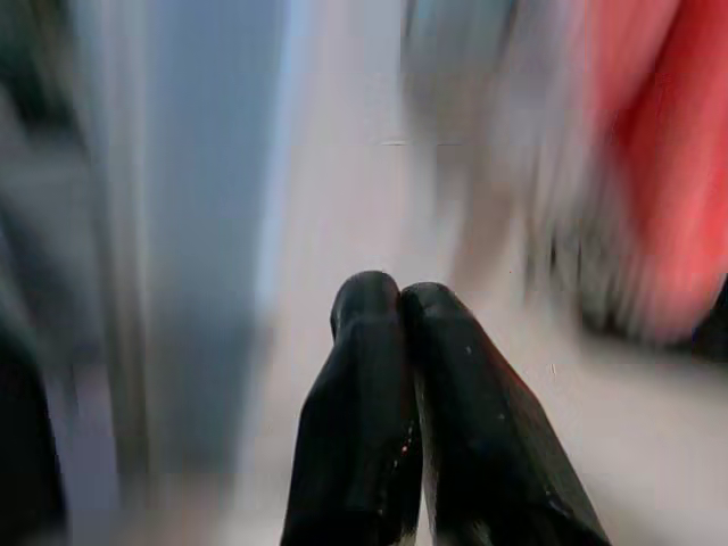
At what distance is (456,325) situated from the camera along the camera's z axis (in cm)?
7.4

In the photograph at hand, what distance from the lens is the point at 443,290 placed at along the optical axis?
0.300 ft

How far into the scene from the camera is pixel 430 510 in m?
0.07

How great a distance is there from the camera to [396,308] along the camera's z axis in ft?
0.27
